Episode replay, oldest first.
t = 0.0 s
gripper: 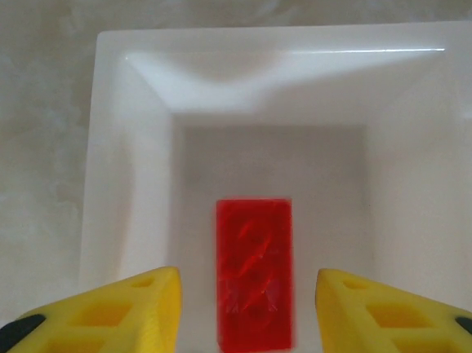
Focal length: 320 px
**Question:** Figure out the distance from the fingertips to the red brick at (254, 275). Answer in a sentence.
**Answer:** The gap between the jaw tips and the red brick at (254, 275) is about 20 millimeters.

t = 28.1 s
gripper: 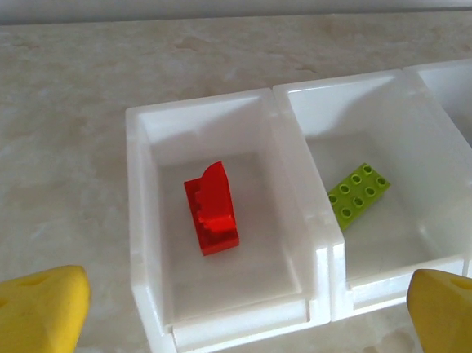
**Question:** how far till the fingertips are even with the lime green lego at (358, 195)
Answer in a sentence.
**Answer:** The forward offset of the lime green lego at (358, 195) from the gripper's fingertips along the approach axis is 171 millimeters.

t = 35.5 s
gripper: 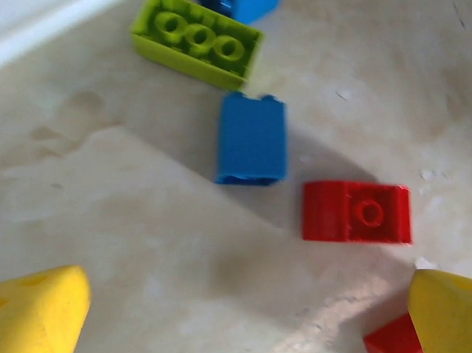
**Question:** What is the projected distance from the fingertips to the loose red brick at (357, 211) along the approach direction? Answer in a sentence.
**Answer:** The forward distance from the fingertips along the gripper's pointing direction to the loose red brick at (357, 211) is 71 millimeters.

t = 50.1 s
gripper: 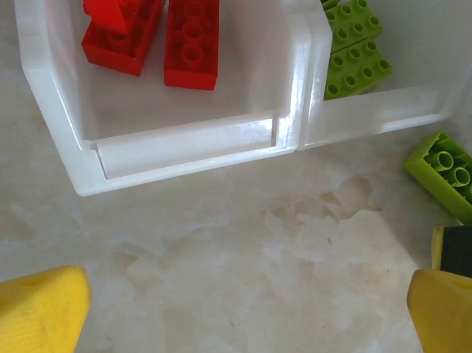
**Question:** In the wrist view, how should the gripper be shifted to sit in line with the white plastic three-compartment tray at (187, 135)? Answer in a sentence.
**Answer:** Along its own axes, the gripper should go toward the white plastic three-compartment tray at (187, 135) by 31 millimeters left and 16 millimeters up.

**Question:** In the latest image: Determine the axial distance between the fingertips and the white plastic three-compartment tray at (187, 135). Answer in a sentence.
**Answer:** The along-axis distance from the fingertips to the white plastic three-compartment tray at (187, 135) works out to 81 millimeters.

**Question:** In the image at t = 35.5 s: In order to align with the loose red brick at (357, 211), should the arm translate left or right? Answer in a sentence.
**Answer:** For alignment with the loose red brick at (357, 211), the direction of travel is right.

